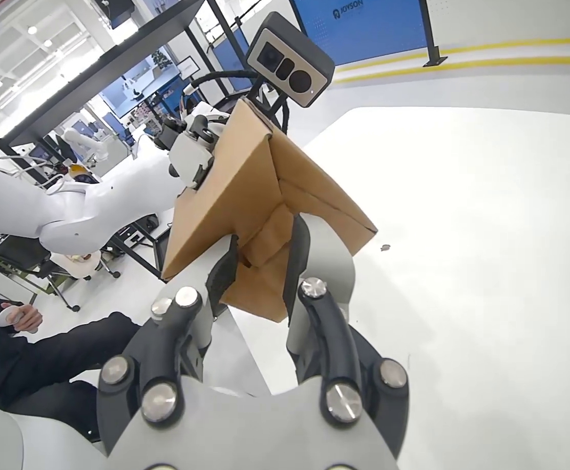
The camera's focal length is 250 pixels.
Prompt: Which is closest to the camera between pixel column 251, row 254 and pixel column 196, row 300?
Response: pixel column 196, row 300

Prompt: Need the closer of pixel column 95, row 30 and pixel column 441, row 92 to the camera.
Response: pixel column 441, row 92

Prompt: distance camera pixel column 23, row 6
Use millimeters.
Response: 2514

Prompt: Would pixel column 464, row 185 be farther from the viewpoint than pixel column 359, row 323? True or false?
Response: True

